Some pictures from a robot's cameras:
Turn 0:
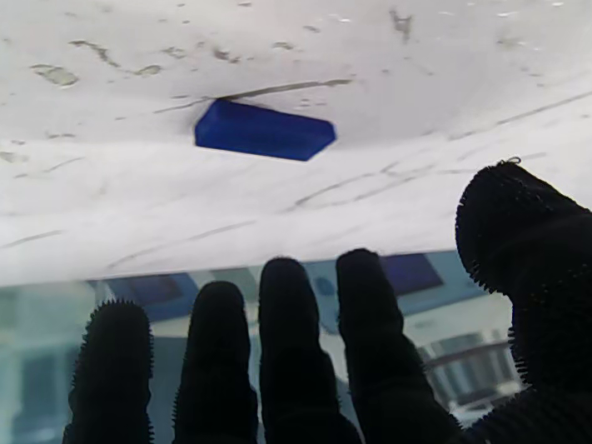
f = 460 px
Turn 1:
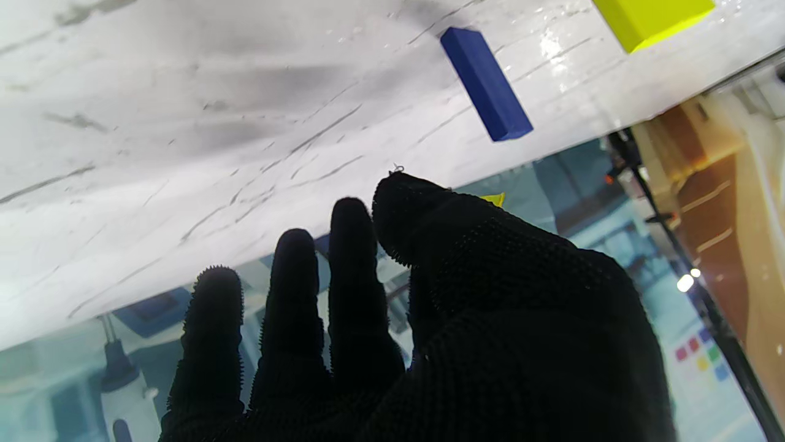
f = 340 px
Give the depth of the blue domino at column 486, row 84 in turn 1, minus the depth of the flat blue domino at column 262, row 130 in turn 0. -2.9 centimetres
